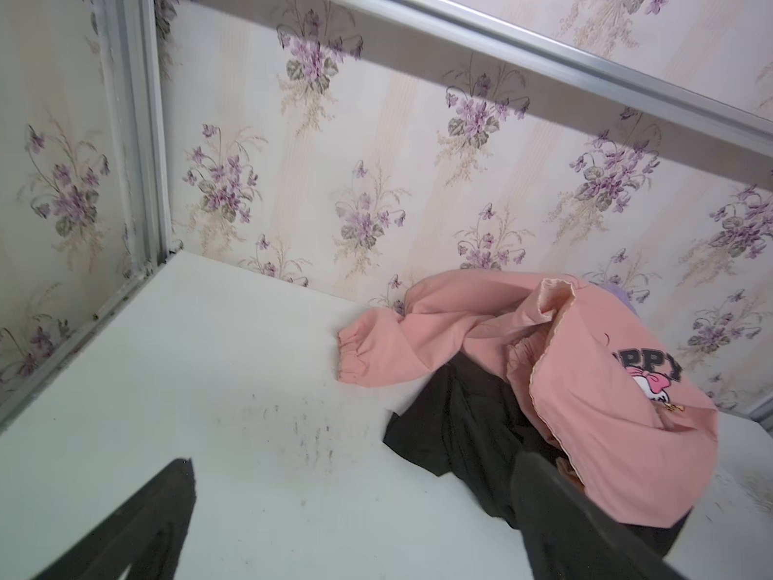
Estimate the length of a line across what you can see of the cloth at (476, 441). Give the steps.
Physical size: about 13.0 cm
Endpoints: (454, 475), (511, 390)
Apparent size = sqrt((511 - 454)^2 + (475 - 390)^2) = 102 px
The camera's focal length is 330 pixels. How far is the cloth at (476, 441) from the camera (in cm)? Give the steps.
Depth = focal length * physical size / apparent size = 330 * 13.0 / 102 = 42.1 cm
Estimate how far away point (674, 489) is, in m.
0.39
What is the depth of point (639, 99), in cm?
36.7
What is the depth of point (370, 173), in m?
0.50
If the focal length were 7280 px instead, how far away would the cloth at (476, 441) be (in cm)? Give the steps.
Depth = focal length * physical size / apparent size = 7280 * 13.0 / 102 = 927.8 cm
